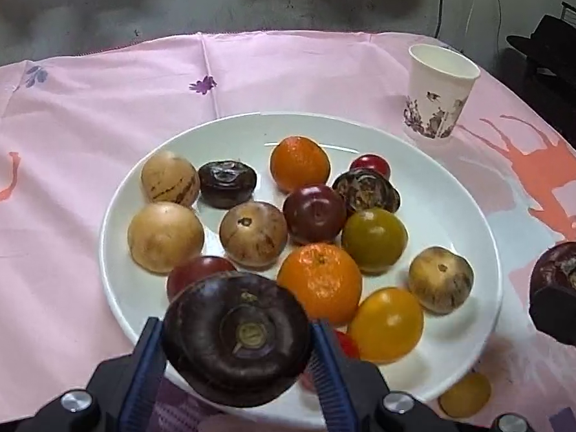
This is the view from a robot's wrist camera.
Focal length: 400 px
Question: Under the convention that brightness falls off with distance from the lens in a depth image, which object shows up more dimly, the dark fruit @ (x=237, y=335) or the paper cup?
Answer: the paper cup

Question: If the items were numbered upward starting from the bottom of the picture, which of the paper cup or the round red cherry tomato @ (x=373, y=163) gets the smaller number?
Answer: the round red cherry tomato

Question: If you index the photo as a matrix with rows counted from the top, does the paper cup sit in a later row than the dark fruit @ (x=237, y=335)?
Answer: no

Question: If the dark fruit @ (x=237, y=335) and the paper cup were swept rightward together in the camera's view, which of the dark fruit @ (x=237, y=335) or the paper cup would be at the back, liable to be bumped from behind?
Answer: the dark fruit

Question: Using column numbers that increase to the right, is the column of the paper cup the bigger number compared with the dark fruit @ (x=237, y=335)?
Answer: yes

